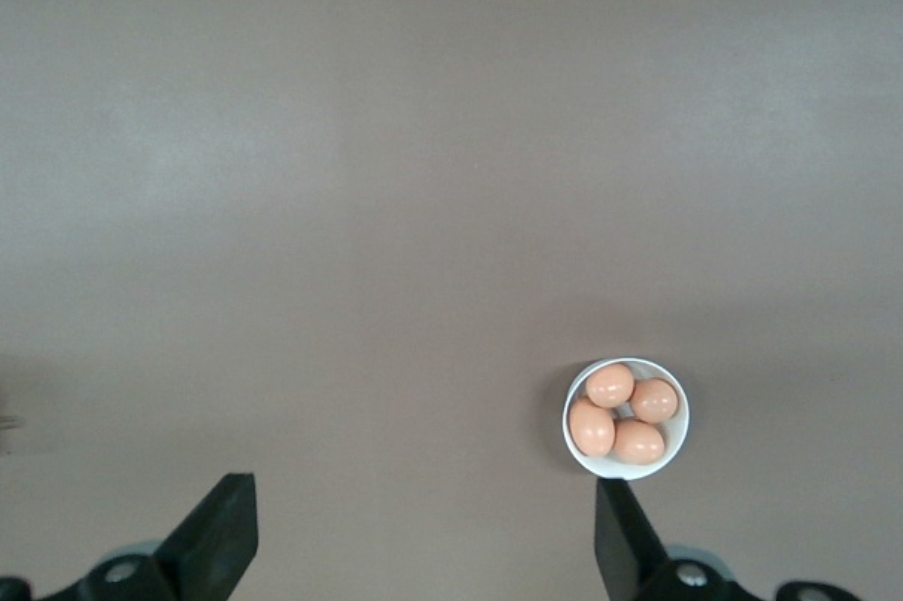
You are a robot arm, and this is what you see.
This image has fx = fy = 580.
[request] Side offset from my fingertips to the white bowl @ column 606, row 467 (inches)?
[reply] 5.7 inches right
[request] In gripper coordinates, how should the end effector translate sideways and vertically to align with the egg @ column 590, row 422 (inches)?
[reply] 4.9 inches right / 4.5 inches down
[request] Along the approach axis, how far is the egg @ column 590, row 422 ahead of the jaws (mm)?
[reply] 357 millimetres
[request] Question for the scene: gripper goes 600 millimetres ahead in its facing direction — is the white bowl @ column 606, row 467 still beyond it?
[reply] no
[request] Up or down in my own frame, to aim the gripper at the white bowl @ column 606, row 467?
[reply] down
